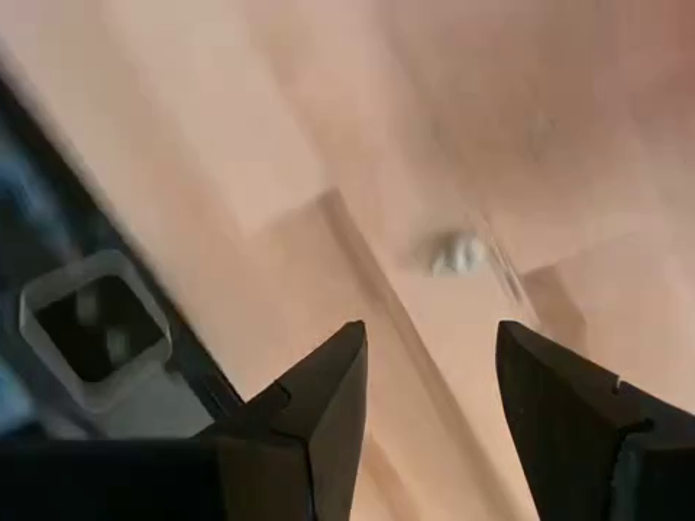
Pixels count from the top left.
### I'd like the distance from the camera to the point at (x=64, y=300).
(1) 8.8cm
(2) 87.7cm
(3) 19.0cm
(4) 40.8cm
3

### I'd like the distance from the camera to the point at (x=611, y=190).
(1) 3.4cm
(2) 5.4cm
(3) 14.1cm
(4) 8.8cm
3

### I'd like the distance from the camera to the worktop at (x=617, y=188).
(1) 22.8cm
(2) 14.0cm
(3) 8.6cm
2

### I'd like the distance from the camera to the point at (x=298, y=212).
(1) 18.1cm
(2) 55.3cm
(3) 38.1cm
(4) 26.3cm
1

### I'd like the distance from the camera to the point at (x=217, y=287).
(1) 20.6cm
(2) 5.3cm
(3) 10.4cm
1

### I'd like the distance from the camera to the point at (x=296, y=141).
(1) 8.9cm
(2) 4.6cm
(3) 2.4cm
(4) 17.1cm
4

